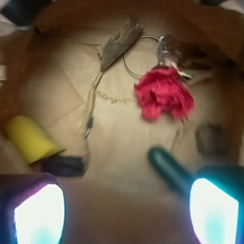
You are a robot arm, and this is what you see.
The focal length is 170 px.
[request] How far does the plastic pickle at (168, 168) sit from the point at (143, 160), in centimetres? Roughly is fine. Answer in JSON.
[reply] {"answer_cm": 3}
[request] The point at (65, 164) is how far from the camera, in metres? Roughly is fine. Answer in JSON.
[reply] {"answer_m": 0.20}
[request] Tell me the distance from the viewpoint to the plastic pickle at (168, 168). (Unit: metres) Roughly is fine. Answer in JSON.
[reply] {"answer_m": 0.18}
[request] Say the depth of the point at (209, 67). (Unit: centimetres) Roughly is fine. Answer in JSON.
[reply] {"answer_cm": 19}
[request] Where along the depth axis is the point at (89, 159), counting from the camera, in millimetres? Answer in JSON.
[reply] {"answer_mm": 199}
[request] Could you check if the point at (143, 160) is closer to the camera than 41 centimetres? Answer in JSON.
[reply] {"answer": true}
